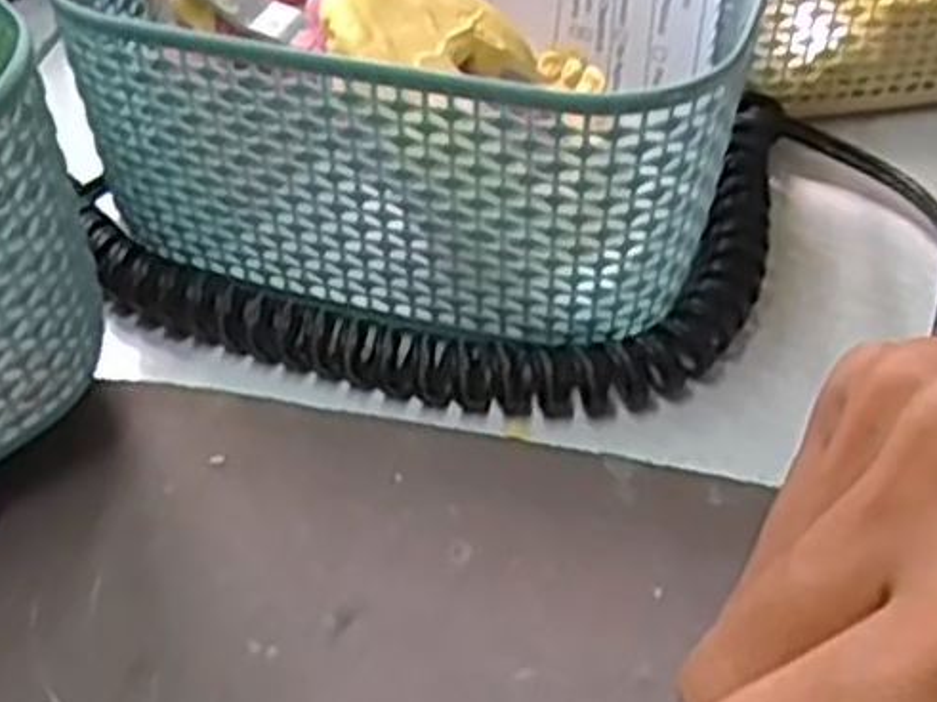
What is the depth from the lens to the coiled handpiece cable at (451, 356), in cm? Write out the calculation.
Opposite edges: (104, 302), (770, 224)
Real size across the view ≈ 16.9 cm
Apparent size = sqrt((770 - 104)^2 + (302 - 224)^2) = 671 px
Focal length ≈ 1340 px
Depth = focal length * real size / apparent size = 1340 * 16.9 / 671 = 33.7 cm
